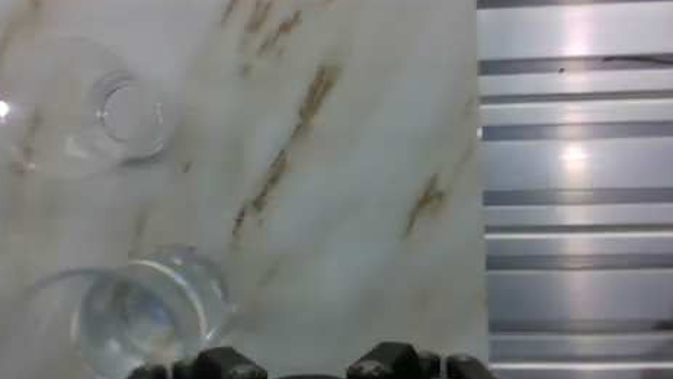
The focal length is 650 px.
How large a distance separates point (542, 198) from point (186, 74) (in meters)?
0.23

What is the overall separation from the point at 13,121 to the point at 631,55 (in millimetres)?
380

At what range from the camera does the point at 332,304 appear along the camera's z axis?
410mm

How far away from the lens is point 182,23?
401 millimetres

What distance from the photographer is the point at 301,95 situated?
401mm

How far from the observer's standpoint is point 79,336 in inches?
16.46

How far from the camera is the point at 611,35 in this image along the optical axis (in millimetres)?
394

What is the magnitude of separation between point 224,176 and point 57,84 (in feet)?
0.39

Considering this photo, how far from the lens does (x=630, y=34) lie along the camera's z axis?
393 millimetres

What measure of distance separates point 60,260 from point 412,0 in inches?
10.75

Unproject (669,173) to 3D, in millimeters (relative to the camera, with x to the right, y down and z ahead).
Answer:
(198, -10, 398)

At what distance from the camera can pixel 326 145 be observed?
403mm

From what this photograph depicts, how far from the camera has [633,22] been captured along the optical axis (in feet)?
1.29

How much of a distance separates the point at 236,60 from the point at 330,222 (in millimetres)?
116

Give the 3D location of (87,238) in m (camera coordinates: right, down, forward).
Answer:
(-0.157, 0.031, 0.413)

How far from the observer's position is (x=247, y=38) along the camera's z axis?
1.312 ft

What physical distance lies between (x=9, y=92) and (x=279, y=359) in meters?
0.24

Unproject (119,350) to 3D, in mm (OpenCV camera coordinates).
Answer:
(-137, 102, 417)
